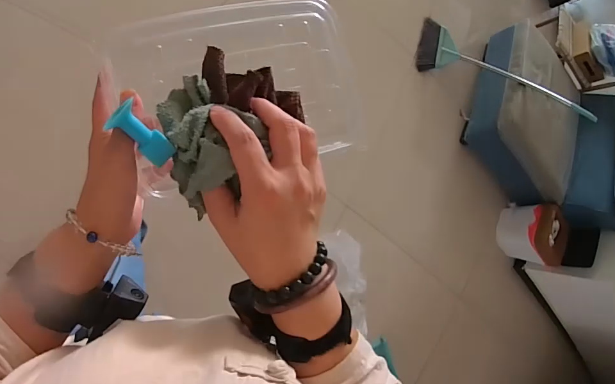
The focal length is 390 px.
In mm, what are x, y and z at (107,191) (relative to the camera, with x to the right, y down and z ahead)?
(-138, -2, 249)

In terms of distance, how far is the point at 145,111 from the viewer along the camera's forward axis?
266mm

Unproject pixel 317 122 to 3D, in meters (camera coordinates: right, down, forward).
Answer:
(0.011, -0.060, 0.340)

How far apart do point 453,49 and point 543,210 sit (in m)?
0.744

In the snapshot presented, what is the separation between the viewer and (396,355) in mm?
1556

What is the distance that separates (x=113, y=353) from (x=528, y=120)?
62.51 inches

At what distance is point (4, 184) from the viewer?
1.103 metres

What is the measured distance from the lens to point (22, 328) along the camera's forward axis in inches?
8.80

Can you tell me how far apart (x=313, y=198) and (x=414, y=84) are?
1.447 meters

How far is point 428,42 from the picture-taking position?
1.545 m

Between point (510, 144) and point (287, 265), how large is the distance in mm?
1436

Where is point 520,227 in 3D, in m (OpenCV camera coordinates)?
(1.045, 0.129, 1.684)

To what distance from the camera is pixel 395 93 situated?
1.561 metres

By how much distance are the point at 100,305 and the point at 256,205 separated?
15.0 cm

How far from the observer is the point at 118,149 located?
0.829 feet

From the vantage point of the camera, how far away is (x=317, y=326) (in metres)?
0.305

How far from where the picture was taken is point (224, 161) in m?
0.259
